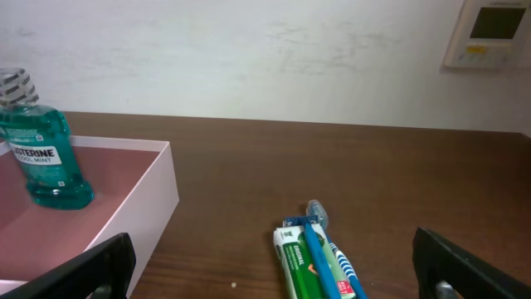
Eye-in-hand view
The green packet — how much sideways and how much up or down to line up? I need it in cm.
That's 3 cm to the right and 14 cm down.
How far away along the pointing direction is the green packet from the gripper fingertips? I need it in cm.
About 10 cm.
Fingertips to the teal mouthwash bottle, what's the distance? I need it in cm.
About 31 cm from the teal mouthwash bottle.
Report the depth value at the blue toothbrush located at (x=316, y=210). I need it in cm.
I'd say 33 cm.
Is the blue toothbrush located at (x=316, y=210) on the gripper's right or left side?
Right, I think.
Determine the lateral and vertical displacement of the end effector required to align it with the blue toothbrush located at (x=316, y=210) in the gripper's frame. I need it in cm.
To center the blue toothbrush located at (x=316, y=210) on the tool axis, the gripper moves 6 cm to the right and 13 cm down.
